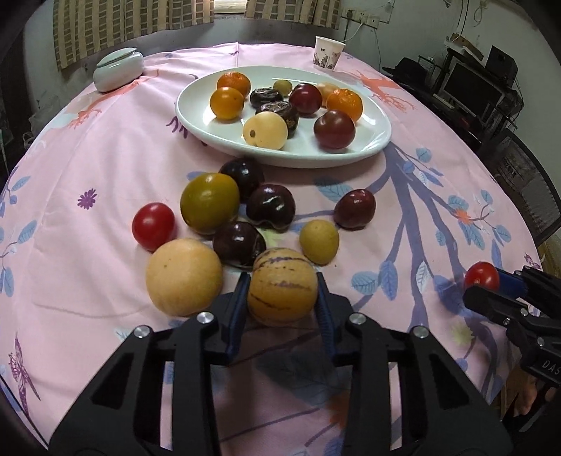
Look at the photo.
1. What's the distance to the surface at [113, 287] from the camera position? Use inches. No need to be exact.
It's roughly 4 in from the lens.
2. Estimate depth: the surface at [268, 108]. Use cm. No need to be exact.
I'd estimate 20 cm.
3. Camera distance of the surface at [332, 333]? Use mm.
The surface at [332, 333] sits about 73 mm away.
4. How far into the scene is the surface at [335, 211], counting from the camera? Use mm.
Looks like 157 mm.
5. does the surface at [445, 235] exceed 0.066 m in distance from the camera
yes
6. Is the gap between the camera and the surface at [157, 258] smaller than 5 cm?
no
